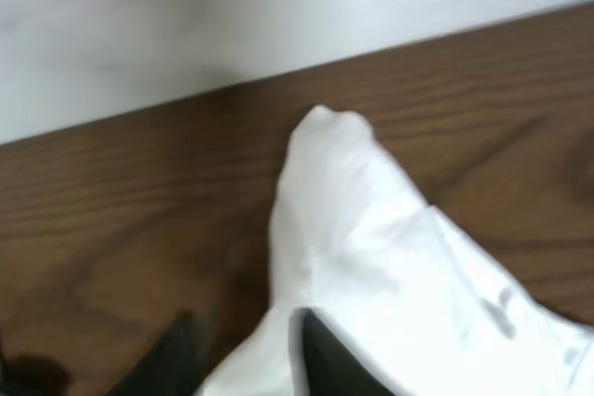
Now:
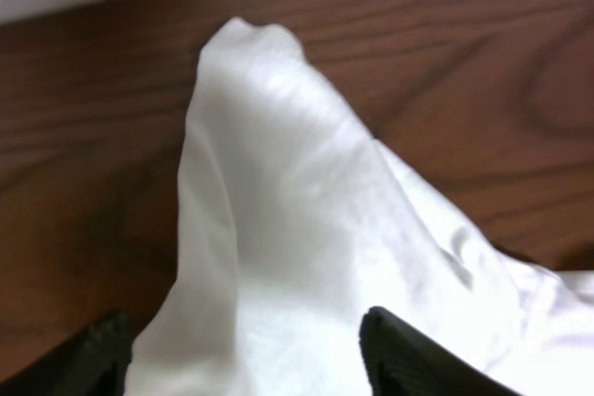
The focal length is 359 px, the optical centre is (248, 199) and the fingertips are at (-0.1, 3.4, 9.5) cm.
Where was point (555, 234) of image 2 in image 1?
out of view
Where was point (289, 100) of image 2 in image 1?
[358, 174]
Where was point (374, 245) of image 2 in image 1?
[425, 295]
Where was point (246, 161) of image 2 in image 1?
[323, 220]
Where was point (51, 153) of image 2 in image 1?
[174, 205]
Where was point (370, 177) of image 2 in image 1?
[425, 239]
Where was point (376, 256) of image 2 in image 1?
[427, 304]
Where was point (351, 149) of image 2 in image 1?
[408, 214]
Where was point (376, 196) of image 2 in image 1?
[429, 255]
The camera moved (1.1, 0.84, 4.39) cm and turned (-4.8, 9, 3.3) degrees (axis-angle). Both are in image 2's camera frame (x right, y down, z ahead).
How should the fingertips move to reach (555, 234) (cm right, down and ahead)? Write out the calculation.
Same point in image 1: out of view, so can't triangulate
Depth by eye ≈ 16.7 cm
Right of the camera ≈ 14.5 cm
Down from the camera ≈ 1.6 cm
Offset = (right, down, depth) - fingertips = (14.5, 1.6, 16.7) - (-0.1, 3.4, 9.5) = (14.6, -1.8, 7.2) cm
Between the fingers? no
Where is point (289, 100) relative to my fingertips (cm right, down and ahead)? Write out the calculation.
Same point in image 1: (358, 174)
Lens distortion: small
Corrected for the turn = (358, 174) rotated by (4.8, -9, -3.3) degrees = (297, 140)
Parallax in y = 140 - 100 = 40 px
Pixels from centre = 140 - 199 = -59 px
Depth = (focal length × move down - pixels from centre × move ahead) / parallax = (359 × 0.84 - (-59) × 4.39) / 40 = (301.56 - (-259.01)) / 40 = 560.57 / 40 = 14.0 cm
Right of the camera = (x - centre x) × depth / focal length = (289 - 248) × 14.0 / 359 = 1.6 cm
Down from the camera = (y - centre y) × depth / focal length = (100 - 199) × 14.0 / 359 = -3.9 cm
Offset = (right, down, depth) - fingertips = (1.6, -3.9, 14.0) - (-0.1, 3.4, 9.5) = (1.7, -7.3, 4.5) cm
Between the fingers? no
